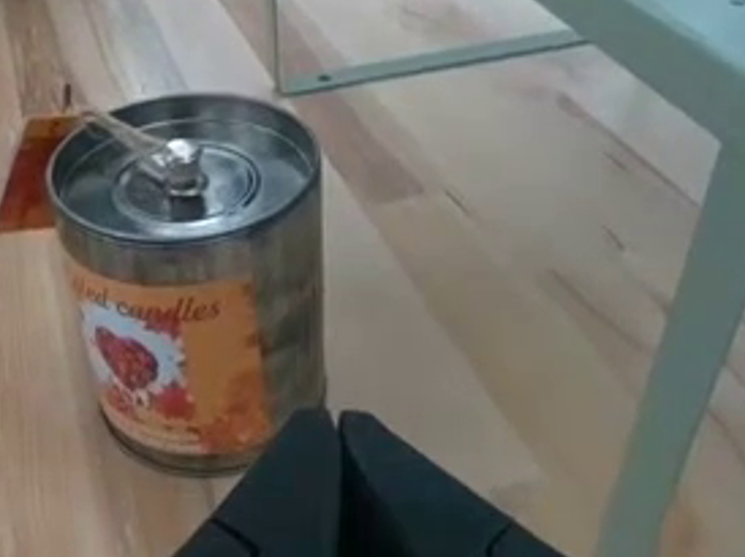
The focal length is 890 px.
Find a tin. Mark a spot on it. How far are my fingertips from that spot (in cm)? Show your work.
Where the fingertips would meet: at (340, 449), depth ~ 10.9 cm
Tin: at (191, 213), depth ~ 22.7 cm
Forward = object depth - fingertip depth = 22.7 - 10.9 = 11.8 cm
Right of the fingertips ~ -2.6 cm
Down from the fingertips ~ -4.0 cm
Straight-line distance = sqrt(forward**2 + right**2 + down**2) = sqrt(11.8**2 + (-2.6)**2 + (-4.0)**2) = 12.7 cm
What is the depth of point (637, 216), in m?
0.357
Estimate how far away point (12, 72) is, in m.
0.492
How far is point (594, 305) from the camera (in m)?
0.318
